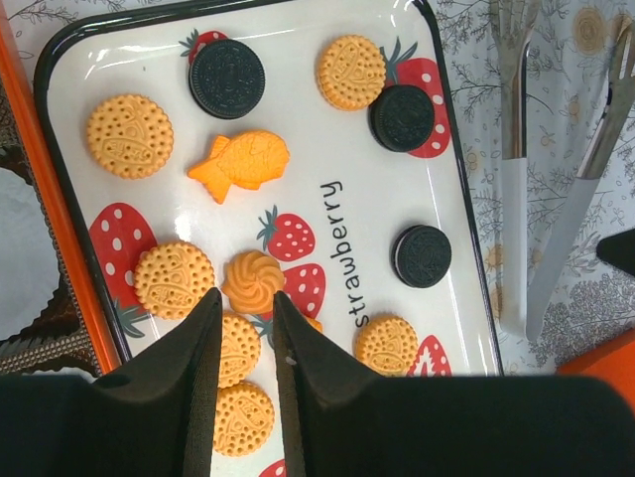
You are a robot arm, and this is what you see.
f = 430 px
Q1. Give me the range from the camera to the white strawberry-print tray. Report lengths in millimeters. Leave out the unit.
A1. 294

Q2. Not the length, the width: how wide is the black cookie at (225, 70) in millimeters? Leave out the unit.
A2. 46

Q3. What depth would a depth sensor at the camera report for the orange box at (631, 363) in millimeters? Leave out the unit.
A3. 388

